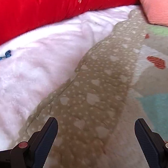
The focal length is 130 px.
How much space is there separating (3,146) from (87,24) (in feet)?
0.94

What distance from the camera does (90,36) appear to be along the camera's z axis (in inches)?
9.51

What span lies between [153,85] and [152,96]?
21 mm

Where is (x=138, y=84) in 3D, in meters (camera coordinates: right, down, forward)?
(0.072, 0.001, 0.156)

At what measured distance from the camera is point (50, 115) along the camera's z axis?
131 mm

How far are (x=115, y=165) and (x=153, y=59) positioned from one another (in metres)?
0.19

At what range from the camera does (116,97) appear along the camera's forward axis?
0.14 meters

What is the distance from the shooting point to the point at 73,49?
0.21 metres

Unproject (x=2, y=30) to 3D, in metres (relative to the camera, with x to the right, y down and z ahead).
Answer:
(-0.149, -0.097, 0.177)

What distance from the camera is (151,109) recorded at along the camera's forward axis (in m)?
0.13

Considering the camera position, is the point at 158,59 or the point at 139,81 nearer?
the point at 139,81

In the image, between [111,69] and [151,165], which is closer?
[151,165]

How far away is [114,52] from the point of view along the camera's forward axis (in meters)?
0.20

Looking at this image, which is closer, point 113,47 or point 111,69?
point 111,69

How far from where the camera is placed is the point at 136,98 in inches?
5.56

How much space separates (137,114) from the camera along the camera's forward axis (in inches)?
5.01

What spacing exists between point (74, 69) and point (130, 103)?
0.09 metres
